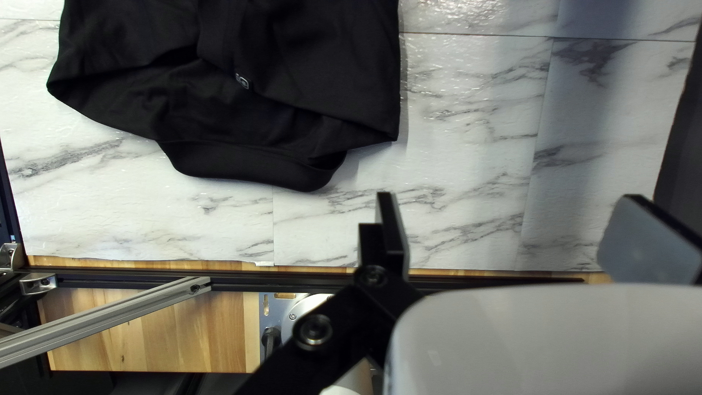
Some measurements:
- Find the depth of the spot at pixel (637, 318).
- About 7.0 cm
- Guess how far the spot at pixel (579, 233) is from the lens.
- About 48.1 cm
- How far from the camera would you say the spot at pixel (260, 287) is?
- About 48.2 cm
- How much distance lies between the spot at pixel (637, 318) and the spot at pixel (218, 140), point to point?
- About 41.1 cm
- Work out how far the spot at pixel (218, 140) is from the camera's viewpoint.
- About 42.4 cm
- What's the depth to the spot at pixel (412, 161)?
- About 45.2 cm
